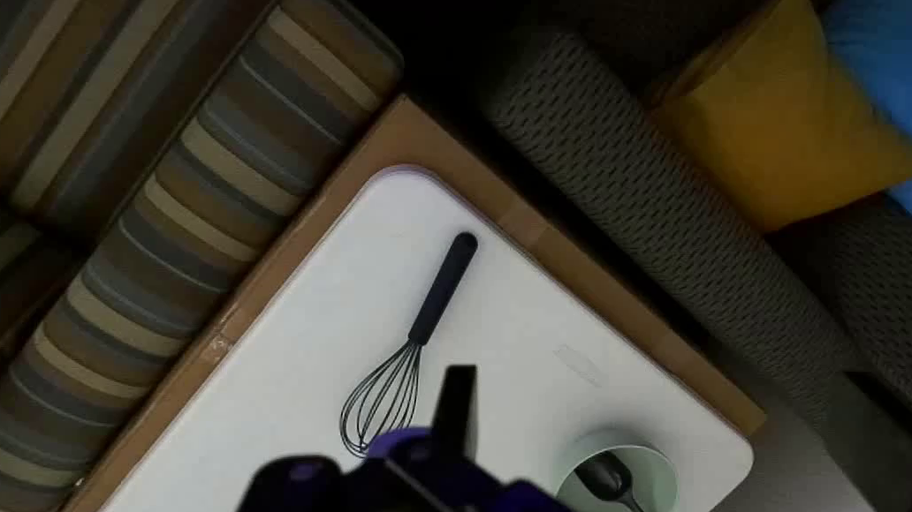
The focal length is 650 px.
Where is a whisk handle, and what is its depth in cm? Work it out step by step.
Location: (461, 250)
Edge pixels: (416, 342), (470, 233)
Size in the image = √((470 − 416)² + (342 − 233)²) = 122 px
True size ≈ 12.8 cm
Distance from the camera = focal length × true size ÷ size in the image = 650 × 12.8 ÷ 122 = 68.2 cm
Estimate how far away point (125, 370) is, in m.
0.691
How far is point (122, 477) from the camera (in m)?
0.713
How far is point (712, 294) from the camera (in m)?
0.733
